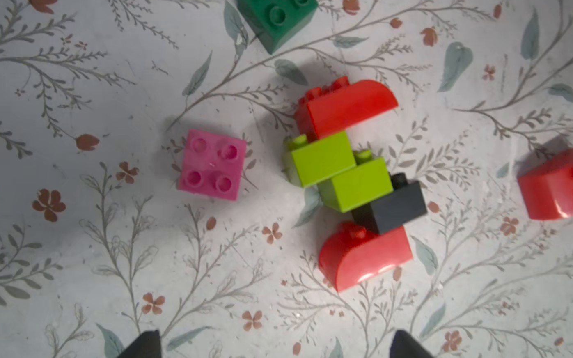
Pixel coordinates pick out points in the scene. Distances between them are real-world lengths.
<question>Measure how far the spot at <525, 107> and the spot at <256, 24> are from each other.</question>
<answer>192 mm</answer>
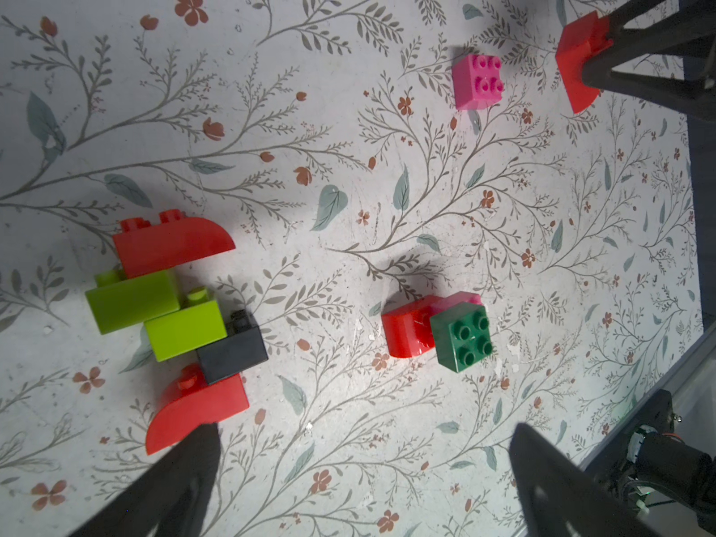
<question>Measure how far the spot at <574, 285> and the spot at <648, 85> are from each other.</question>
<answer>198 mm</answer>
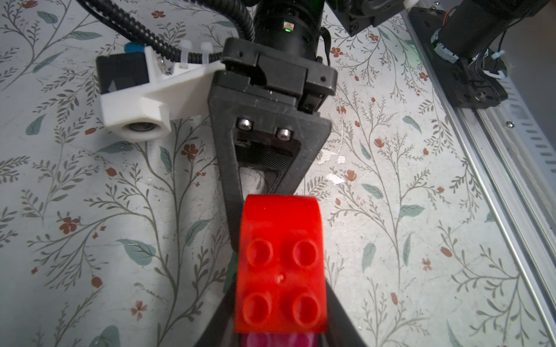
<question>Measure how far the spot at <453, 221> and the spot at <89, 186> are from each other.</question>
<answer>345 mm</answer>
